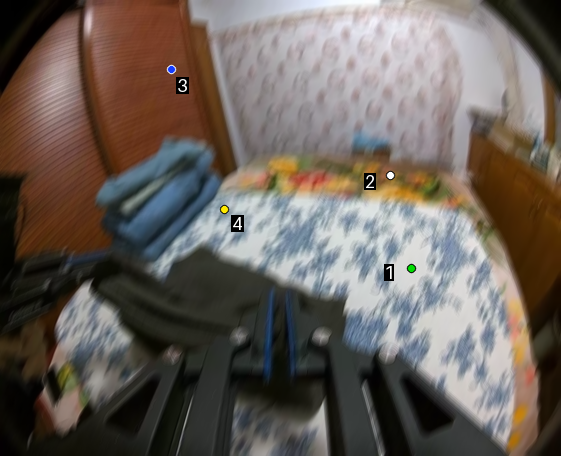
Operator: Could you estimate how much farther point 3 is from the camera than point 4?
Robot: roughly 40.7 cm
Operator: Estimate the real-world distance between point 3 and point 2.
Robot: roughly 135.5 cm
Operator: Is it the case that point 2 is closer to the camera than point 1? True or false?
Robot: false
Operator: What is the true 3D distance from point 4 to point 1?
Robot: roughly 34.4 cm
